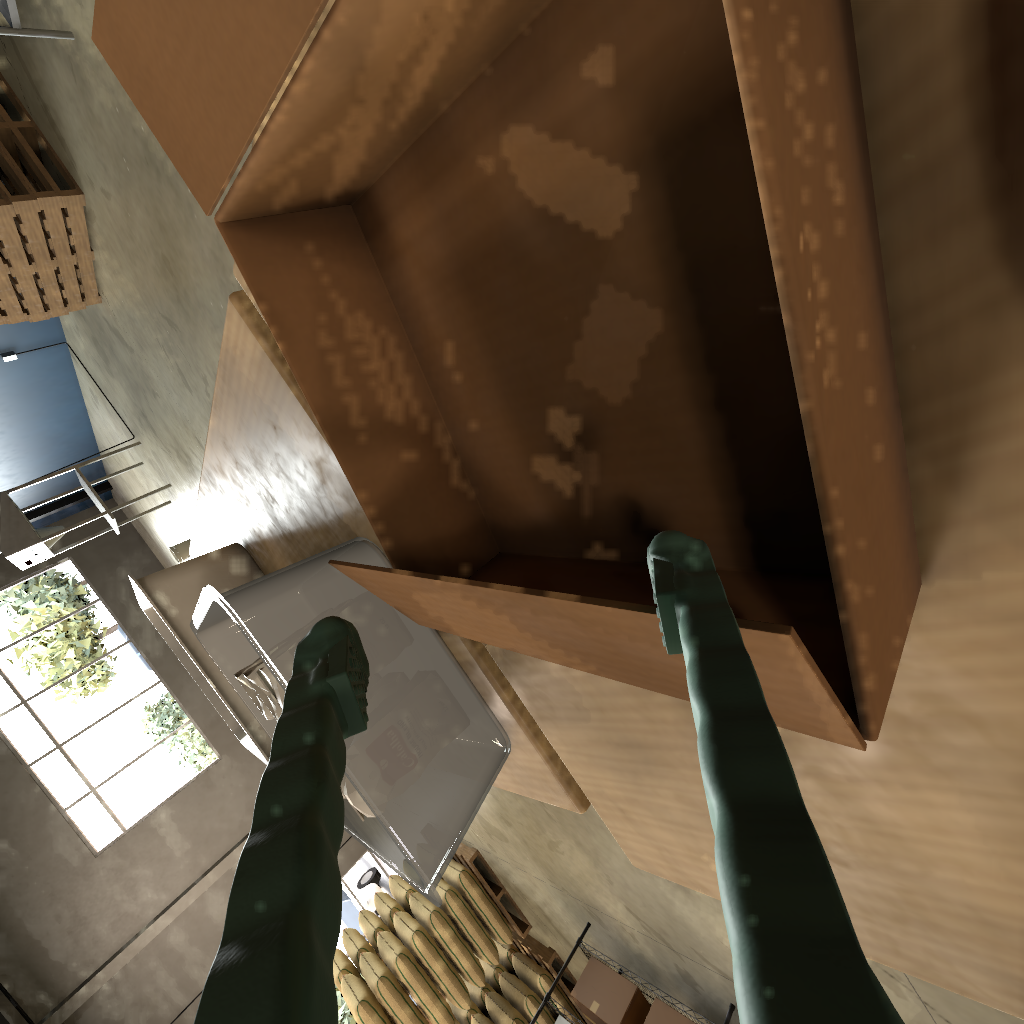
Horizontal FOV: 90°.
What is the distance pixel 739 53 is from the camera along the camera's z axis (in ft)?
0.38

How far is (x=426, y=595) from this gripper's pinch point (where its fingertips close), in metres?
0.13

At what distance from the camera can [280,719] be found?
11.9cm

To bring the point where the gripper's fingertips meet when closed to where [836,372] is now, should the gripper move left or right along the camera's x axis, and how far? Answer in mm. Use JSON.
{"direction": "right", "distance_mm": 99}

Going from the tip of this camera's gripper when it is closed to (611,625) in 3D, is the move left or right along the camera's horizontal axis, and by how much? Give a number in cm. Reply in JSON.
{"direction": "right", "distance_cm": 3.9}

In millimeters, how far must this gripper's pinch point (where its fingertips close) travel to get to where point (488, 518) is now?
270

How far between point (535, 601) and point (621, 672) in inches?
2.64

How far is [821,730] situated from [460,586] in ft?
0.51

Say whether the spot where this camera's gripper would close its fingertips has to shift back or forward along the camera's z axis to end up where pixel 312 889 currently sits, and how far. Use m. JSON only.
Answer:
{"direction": "back", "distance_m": 0.097}

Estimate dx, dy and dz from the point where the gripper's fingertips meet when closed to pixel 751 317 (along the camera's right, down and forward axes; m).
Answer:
(0.109, -0.119, 0.056)

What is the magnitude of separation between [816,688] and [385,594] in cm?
26.6

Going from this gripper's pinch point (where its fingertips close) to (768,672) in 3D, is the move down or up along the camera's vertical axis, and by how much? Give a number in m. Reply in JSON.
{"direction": "down", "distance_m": 0.019}

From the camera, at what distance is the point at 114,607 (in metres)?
10.57

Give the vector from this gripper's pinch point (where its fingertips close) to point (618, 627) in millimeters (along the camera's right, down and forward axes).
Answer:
(42, 11, 17)

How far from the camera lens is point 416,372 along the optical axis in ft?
1.30

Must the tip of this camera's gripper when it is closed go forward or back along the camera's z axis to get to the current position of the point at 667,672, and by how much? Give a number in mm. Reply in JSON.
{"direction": "forward", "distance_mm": 37}

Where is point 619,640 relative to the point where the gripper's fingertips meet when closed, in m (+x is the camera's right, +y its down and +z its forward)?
(0.045, 0.019, 0.030)

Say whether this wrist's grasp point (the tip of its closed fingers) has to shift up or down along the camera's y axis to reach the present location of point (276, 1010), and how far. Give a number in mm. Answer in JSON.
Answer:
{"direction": "down", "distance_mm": 24}

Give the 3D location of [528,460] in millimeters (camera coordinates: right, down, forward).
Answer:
(12, -37, 369)

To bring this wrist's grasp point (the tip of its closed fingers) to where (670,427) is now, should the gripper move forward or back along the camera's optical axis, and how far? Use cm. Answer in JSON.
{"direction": "forward", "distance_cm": 11.0}
